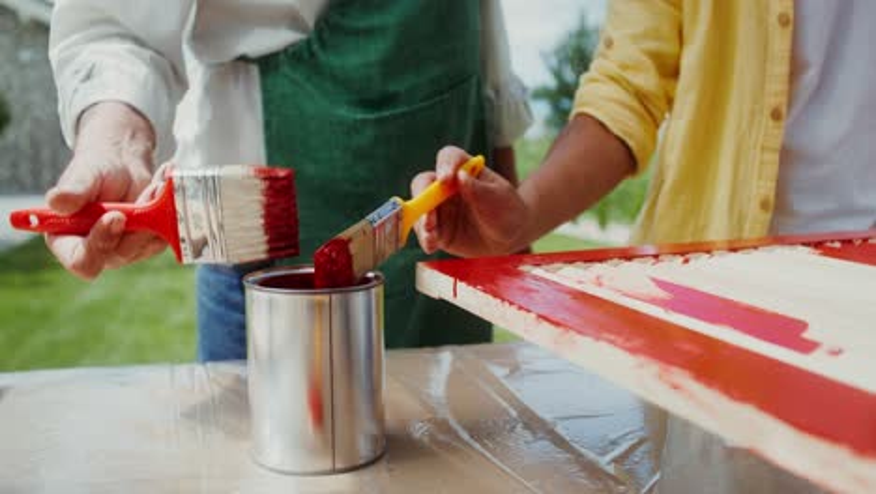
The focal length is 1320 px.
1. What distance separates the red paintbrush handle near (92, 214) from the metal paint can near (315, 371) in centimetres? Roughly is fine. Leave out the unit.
21
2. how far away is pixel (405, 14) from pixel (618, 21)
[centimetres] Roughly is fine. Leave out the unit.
21
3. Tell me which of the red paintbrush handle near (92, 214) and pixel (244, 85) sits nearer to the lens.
red paintbrush handle near (92, 214)
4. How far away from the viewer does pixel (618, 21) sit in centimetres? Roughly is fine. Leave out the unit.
126
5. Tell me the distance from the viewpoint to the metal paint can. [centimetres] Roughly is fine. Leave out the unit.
85
